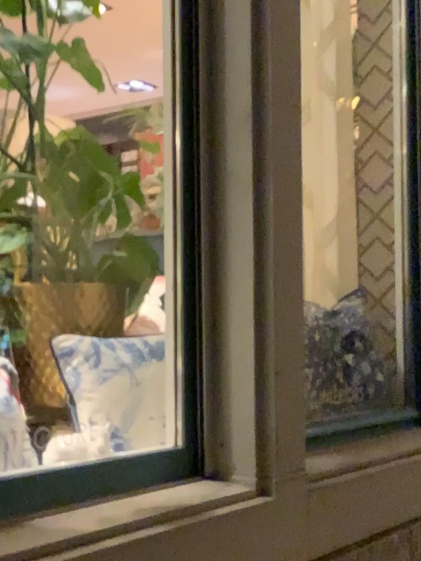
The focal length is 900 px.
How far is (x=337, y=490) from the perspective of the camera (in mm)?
1821

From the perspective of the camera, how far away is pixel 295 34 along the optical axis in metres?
1.70

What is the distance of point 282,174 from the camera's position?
1.66m

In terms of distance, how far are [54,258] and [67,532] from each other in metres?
0.88

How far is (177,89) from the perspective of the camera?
1.75 meters

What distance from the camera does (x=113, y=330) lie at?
2.05 m

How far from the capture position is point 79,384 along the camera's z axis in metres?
1.73

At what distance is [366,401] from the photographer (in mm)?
2395

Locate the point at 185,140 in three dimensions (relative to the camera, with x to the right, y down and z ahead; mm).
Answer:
(-49, -272, 1755)

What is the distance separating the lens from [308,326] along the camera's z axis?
2306 mm

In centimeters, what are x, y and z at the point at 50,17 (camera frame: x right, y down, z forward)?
(-34, -55, 191)

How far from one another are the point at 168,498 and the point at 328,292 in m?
1.44

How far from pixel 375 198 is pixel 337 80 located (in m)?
0.41

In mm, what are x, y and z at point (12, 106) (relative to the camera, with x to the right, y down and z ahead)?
(-438, -385, 1997)

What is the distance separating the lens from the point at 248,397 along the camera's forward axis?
1.65 metres
